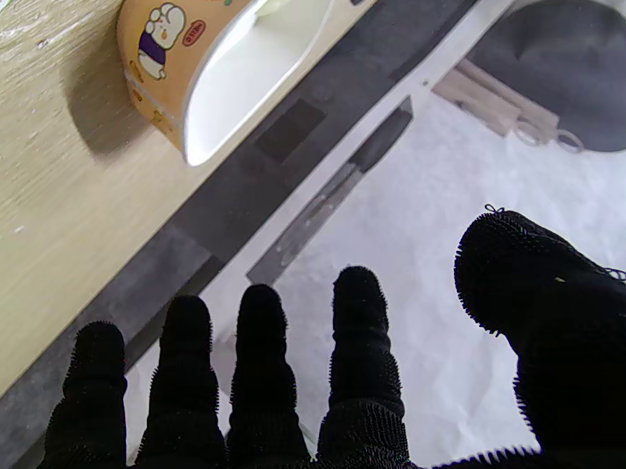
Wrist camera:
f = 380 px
From where the picture was taken, point <364, 54> is about 69.9 cm away.
Point <333, 127> sits 61.6 cm from the camera.
In camera coordinates, point <151, 127> has a depth of 28.3 cm.
In this image, the depth of point <179, 172> is roughly 40.2 cm.
Of point <203, 145> and point <80, 5>, the one sitting further away is point <203, 145>.
The z-distance from the camera to point <308, 349> is 48.1 cm.
Point <151, 127> and point <308, 349> sit about 32.3 cm from each other.
